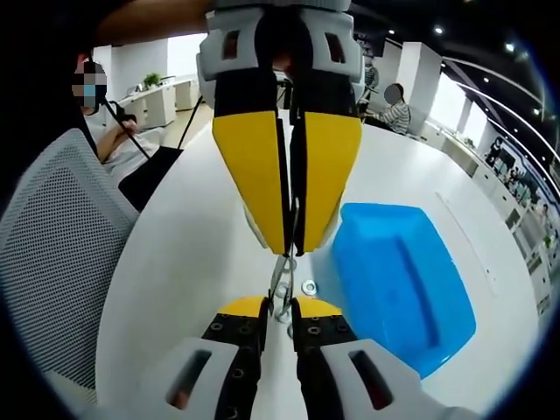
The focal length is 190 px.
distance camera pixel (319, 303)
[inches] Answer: I'd say 4 in.
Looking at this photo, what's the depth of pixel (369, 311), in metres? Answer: 0.11 m from the camera.
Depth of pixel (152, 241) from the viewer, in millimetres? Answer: Pixel (152, 241) sits about 173 mm away.
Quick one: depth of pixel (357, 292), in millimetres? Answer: The depth is 134 mm.
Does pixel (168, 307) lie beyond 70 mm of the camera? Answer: yes
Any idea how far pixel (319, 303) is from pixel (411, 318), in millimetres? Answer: My estimate is 132 mm.
